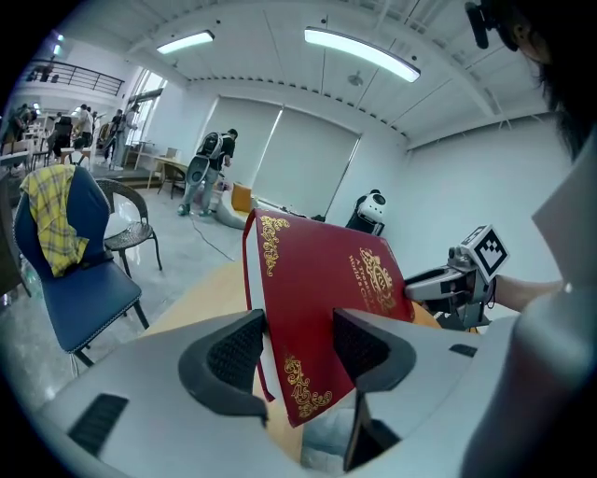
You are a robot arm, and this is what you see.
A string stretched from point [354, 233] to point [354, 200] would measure 2.799 meters.
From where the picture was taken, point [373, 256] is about 0.150 meters away.
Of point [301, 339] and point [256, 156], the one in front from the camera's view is point [301, 339].
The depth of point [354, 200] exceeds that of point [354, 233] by 2.475 meters.
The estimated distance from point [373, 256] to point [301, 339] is 0.118 meters.
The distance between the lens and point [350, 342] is 0.071 meters.
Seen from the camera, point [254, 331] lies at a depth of 0.074 meters.
